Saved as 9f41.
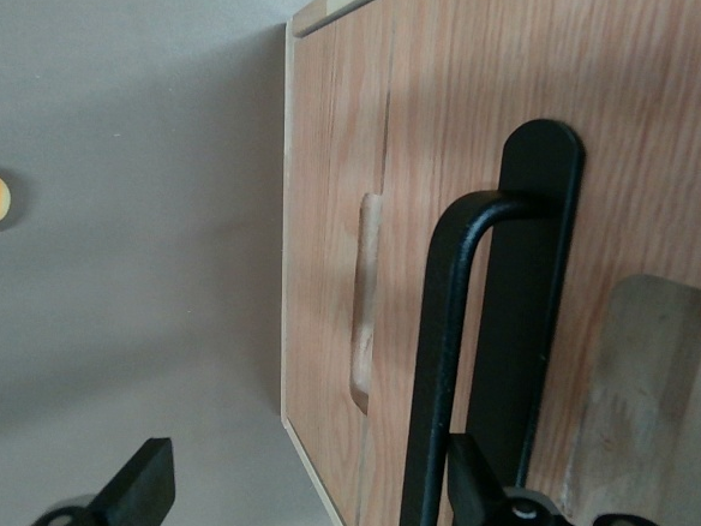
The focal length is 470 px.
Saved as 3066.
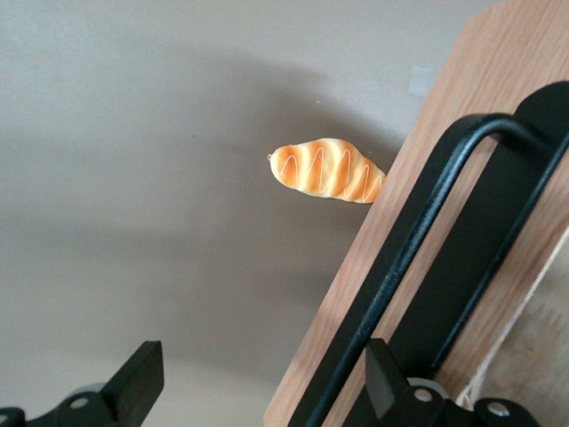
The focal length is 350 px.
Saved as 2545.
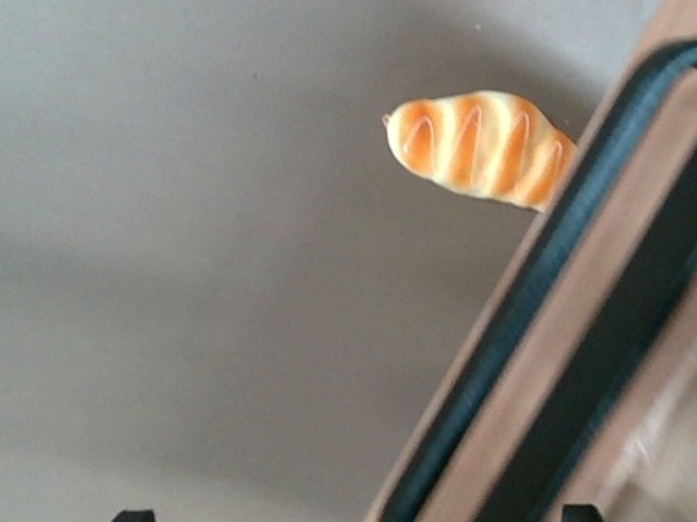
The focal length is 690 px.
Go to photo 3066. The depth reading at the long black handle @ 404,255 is 127mm.
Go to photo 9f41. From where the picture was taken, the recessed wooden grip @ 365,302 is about 264mm away.
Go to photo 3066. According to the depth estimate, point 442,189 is 122mm from the camera.
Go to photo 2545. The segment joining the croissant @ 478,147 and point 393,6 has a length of 96mm.
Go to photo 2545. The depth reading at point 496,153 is 377mm.
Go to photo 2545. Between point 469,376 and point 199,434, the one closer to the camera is point 469,376.
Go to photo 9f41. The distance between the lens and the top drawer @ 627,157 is 120mm.
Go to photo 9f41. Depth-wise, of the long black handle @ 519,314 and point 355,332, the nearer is the long black handle @ 519,314.
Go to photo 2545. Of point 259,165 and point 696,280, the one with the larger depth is point 259,165.
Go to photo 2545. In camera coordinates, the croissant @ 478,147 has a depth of 376mm.
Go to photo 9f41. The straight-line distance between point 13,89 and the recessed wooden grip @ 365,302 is 250mm.
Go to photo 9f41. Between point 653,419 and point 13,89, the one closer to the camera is point 653,419.
